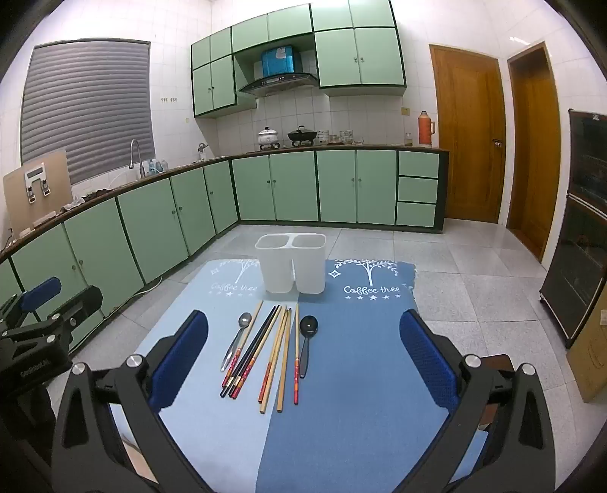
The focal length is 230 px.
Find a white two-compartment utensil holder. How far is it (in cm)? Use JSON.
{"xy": [283, 254], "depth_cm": 49.1}
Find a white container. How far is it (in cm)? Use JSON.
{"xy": [313, 259], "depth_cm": 48.7}
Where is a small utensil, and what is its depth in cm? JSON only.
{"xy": [245, 319], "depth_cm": 45.9}
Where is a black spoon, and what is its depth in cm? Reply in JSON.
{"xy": [308, 325], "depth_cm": 42.5}
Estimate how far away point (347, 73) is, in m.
1.631
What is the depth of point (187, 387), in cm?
30.7
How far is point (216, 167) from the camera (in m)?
2.103
